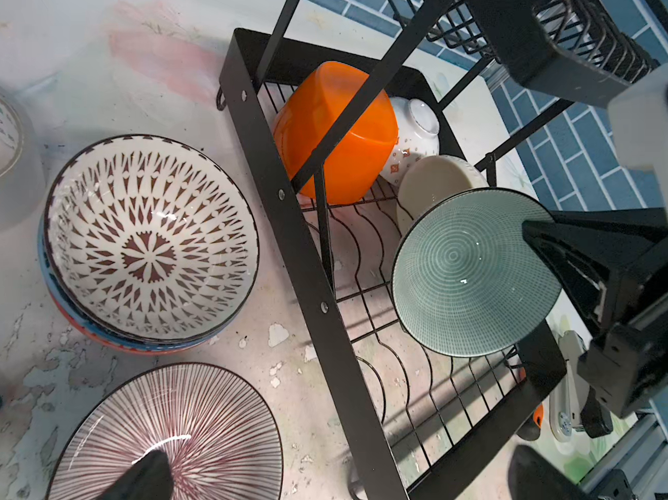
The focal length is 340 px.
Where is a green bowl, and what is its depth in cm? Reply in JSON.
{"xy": [474, 289], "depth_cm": 26.7}
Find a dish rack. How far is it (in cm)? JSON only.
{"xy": [429, 410], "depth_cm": 36.1}
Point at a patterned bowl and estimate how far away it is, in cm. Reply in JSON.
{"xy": [149, 231], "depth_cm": 23.5}
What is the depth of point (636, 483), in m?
0.521
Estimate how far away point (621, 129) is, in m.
0.127
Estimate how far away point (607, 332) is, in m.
0.148
